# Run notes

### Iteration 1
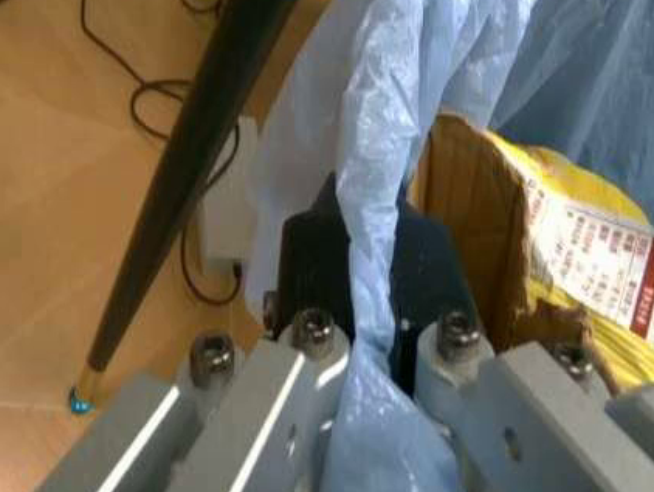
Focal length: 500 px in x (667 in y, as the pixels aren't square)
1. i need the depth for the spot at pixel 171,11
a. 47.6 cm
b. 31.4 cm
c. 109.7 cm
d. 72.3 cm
c
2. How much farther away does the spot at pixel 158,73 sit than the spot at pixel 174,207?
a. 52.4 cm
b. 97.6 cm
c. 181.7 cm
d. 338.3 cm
a
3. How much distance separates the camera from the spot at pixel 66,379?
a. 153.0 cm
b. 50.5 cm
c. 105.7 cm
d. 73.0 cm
d

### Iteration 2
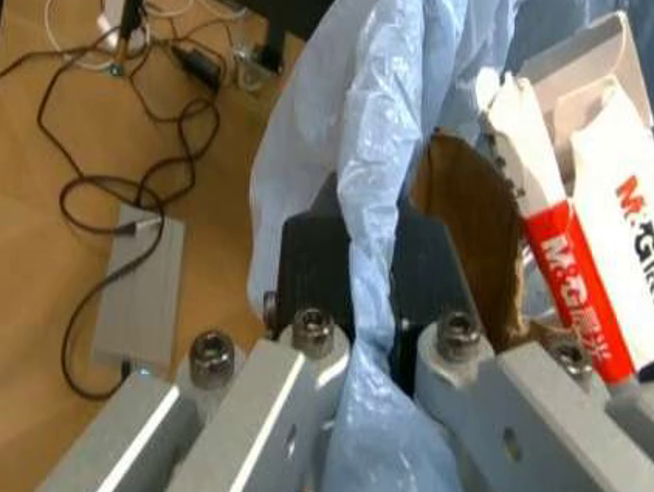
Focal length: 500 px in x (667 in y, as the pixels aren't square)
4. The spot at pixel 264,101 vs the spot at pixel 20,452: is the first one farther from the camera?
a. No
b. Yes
b
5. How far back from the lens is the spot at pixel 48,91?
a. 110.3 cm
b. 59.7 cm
a
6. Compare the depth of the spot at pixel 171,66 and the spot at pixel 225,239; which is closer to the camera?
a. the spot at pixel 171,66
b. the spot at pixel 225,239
b
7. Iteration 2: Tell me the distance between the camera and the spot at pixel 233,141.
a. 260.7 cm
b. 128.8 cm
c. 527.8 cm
b

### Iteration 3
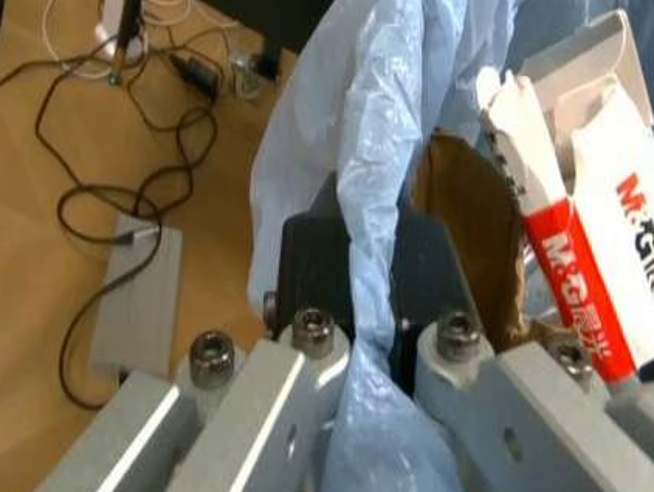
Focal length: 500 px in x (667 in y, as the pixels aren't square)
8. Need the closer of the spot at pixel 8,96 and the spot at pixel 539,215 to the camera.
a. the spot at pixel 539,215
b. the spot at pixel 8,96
a
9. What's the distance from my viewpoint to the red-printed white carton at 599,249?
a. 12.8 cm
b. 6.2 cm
a
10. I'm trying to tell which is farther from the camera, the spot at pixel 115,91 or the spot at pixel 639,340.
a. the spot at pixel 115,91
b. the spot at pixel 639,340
a
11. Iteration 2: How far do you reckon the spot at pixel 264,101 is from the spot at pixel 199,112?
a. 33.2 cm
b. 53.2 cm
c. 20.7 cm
c

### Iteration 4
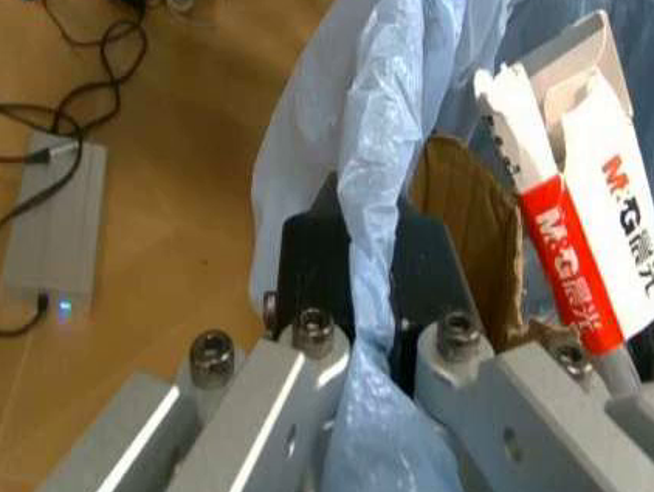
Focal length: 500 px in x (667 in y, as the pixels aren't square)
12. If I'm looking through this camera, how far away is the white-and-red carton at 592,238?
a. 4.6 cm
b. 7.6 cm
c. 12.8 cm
c
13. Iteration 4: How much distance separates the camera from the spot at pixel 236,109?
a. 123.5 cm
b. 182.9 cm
a
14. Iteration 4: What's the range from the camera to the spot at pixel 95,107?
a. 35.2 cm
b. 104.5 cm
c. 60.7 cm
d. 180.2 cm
b
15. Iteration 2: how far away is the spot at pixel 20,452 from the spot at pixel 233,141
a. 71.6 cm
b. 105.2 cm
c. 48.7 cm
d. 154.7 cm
a
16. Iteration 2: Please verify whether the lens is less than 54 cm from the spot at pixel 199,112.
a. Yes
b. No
b
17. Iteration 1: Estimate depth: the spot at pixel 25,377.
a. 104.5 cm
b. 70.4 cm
b
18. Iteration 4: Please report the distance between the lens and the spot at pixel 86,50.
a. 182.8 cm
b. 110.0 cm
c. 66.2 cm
b
